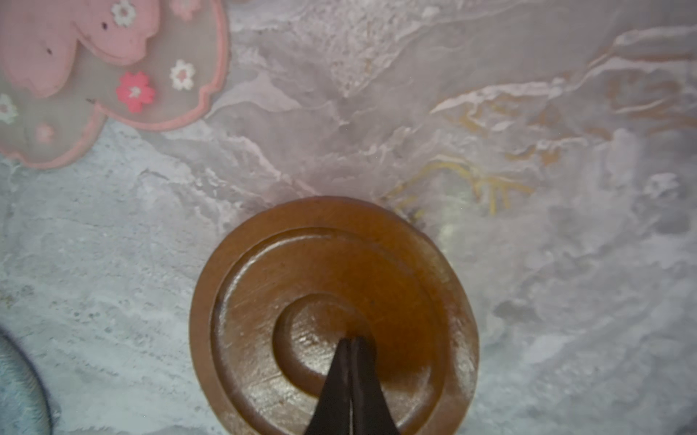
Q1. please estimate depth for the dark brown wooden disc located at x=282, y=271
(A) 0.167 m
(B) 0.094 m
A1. (B)

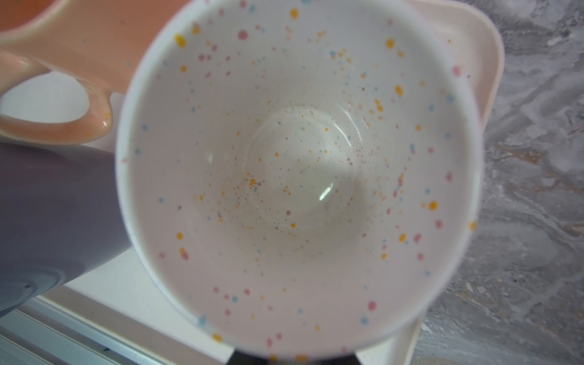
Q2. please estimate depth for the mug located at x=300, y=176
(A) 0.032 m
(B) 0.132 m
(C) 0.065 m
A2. (B)

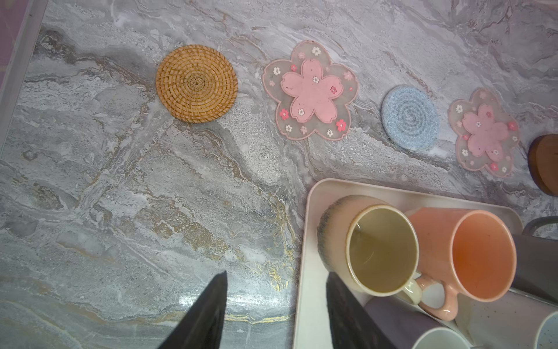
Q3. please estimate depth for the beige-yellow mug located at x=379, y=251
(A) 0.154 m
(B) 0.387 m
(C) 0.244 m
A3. (C)

